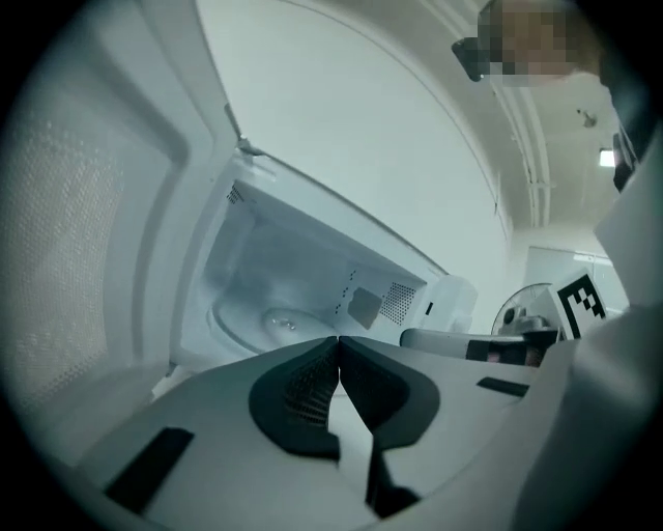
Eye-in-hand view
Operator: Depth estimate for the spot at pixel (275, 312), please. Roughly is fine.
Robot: About 32 cm.
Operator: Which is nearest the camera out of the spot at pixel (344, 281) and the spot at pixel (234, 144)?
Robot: The spot at pixel (234, 144).
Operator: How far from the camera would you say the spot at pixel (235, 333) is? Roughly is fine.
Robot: About 19 cm.
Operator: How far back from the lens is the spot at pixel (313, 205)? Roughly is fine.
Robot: About 15 cm.
